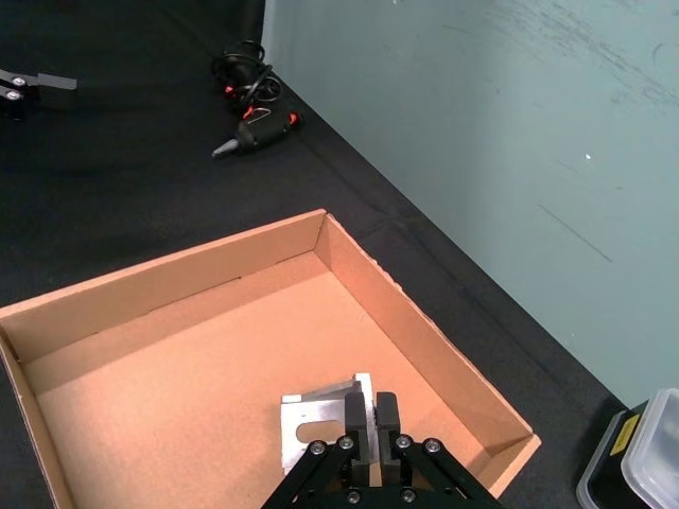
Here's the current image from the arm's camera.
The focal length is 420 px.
[request] Tell me how far into the scene the surface at (349, 334) sits, measured from the camera. Use meters.
[reply] 0.284
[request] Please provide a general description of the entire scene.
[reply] An open cardboard box rests on a dark cloth, with a black gripper holding or touching a silver metal piece inside it. Behind the box lies a black tool with red accents and a coiled cord, and part of another device is visible at the left edge. A pale blue-green wall rises on the right, with a dark container with a translucent lid in the lower right corner.
[request] What is the direct line distance between the surface at (349, 334) and the box floor seen at (181, 403)? Use meters.
[reply] 0.113
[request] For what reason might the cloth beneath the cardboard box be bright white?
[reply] The cloth is black, not white.
[request] Depth of the surface at (456, 162) from the viewer? Use meters.
[reply] 0.678
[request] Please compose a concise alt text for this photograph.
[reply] A black gripper reaches toward a silver metal part in an open cardboard box on a dark cloth.
